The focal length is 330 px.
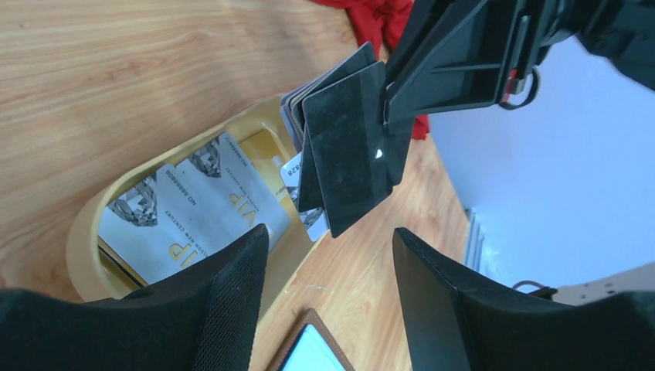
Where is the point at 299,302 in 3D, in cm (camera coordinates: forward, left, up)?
(26.4, 2.7, -9.0)

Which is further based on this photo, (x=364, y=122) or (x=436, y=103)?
(x=436, y=103)

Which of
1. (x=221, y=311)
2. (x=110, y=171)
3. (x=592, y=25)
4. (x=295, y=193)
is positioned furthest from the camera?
(x=592, y=25)

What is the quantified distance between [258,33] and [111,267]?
23.8cm

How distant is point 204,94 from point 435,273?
0.705ft

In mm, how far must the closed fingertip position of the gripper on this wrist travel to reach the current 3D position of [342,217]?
37

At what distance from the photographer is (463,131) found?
66.4 centimetres

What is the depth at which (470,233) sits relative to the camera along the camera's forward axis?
67.9 centimetres

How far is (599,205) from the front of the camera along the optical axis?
0.63 metres

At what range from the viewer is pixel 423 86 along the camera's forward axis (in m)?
0.19

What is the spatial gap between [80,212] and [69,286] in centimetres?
3.6

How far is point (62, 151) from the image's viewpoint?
6.46 inches

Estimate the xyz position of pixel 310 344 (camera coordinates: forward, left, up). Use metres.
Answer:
(0.249, 0.017, -0.116)

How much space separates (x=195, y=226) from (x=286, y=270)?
6.2 cm

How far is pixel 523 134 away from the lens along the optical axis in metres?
0.62

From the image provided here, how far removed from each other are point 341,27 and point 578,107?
0.43 m

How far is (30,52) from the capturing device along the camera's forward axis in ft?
0.54

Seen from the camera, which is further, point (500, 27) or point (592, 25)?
point (592, 25)

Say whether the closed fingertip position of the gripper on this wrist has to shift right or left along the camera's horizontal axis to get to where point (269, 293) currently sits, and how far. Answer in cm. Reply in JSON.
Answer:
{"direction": "left", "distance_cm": 3.8}

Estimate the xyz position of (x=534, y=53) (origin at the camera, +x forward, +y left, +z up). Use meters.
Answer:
(0.199, -0.121, 0.081)

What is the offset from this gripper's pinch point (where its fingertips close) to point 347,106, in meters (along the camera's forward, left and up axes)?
(0.009, -0.007, 0.058)

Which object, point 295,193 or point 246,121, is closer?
point 295,193

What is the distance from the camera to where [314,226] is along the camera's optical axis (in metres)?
0.18

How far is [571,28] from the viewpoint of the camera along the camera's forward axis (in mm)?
241

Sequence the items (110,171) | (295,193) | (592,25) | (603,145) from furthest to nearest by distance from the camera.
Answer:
(603,145) → (592,25) → (110,171) → (295,193)

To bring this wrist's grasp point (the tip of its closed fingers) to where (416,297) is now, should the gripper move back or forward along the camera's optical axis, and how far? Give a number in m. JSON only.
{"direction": "back", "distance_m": 0.044}

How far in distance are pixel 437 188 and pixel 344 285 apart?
1.117ft
